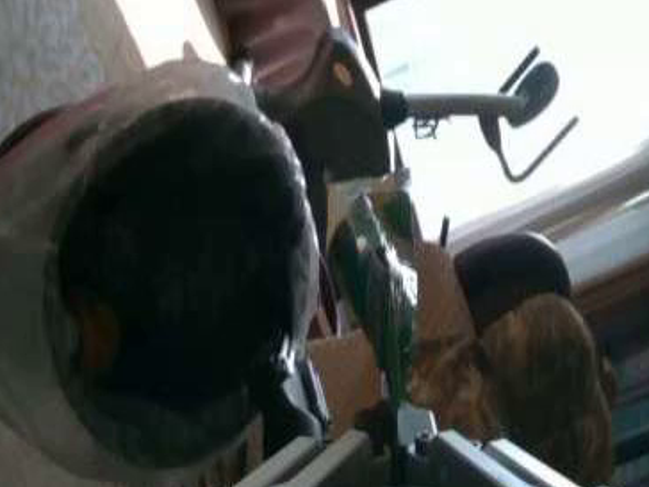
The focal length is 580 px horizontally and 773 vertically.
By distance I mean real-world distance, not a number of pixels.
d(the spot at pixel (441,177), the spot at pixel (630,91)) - 1210 mm
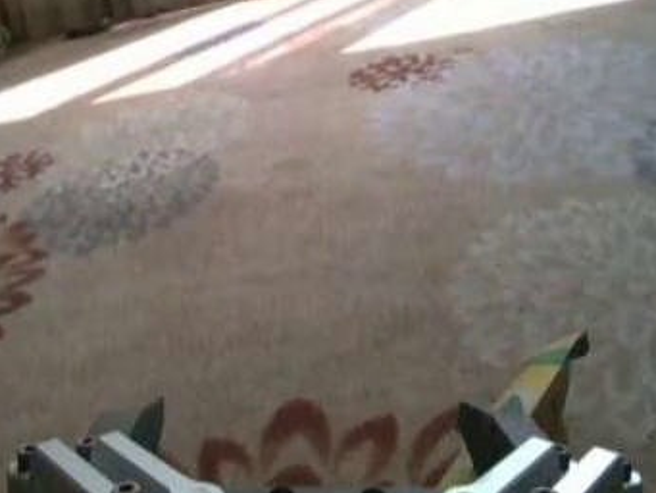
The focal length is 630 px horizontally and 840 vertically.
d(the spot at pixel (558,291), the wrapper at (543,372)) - 189 mm
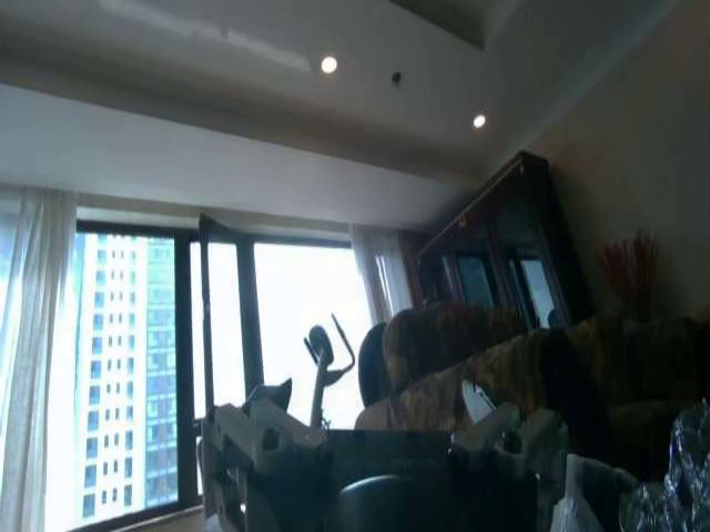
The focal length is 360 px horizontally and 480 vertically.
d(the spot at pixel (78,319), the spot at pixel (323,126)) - 2248 mm
